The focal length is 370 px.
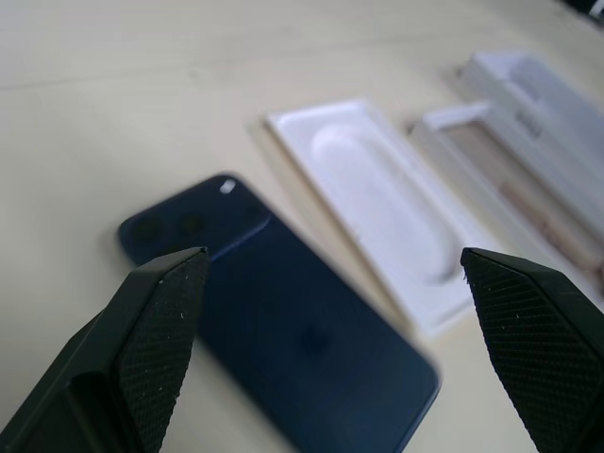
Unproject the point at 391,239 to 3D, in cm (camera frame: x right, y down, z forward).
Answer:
(5.0, 0.6, 21.4)

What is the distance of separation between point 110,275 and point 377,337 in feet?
0.402

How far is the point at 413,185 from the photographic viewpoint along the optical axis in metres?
0.245

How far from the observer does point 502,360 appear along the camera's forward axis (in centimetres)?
8.2

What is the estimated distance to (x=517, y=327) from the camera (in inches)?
3.02

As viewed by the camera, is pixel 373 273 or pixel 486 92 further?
pixel 486 92

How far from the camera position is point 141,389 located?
0.063m

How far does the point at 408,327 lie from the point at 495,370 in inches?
4.08

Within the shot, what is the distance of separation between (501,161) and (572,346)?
26.5 centimetres

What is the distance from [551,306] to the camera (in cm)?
6.8

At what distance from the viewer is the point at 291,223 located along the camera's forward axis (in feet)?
0.655

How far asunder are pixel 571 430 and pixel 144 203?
0.177 meters

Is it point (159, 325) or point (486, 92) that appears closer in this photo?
point (159, 325)

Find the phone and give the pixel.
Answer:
(282, 321)

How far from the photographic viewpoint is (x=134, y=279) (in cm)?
7.5

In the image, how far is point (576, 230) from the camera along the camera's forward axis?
27.0cm

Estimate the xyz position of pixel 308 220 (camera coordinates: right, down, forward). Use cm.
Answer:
(0.2, -0.5, 20.4)

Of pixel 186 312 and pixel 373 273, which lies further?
pixel 373 273
